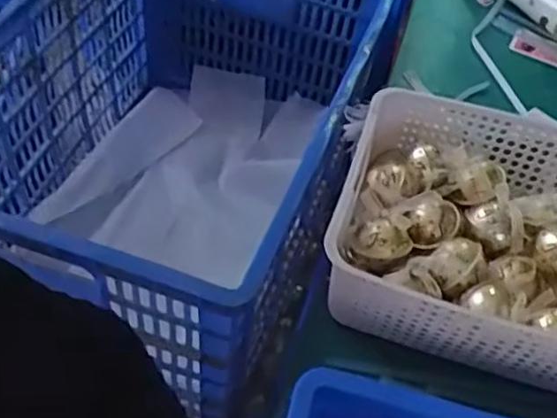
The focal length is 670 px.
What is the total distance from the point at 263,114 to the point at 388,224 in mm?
617

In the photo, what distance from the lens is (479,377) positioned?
0.68 metres

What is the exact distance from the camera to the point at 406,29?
42.69 inches

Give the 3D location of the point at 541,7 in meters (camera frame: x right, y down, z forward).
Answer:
(0.403, -0.309, 1.007)

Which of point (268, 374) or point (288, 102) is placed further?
point (288, 102)

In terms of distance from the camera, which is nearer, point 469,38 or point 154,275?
point 154,275

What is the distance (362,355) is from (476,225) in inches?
7.12

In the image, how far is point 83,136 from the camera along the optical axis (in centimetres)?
114.9

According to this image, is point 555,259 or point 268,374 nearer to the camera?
point 555,259

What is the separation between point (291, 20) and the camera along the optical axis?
112.6cm

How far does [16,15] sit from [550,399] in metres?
0.76

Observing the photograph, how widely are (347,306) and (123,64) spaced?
2.515 feet

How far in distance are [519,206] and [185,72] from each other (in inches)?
30.14

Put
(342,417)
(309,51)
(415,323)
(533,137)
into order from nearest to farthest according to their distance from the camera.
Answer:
(342,417) → (415,323) → (533,137) → (309,51)

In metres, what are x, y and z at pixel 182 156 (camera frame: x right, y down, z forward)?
(-0.178, -0.098, 1.235)

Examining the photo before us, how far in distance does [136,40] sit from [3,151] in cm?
37.1

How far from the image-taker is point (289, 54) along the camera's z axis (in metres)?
1.19

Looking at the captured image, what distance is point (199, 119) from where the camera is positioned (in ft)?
4.14

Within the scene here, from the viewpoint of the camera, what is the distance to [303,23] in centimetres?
112.0

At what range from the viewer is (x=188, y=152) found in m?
1.24

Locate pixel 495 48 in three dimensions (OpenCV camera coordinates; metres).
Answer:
(0.337, -0.249, 1.023)

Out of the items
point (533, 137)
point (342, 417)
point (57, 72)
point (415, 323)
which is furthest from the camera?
point (57, 72)

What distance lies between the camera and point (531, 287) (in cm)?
64.8
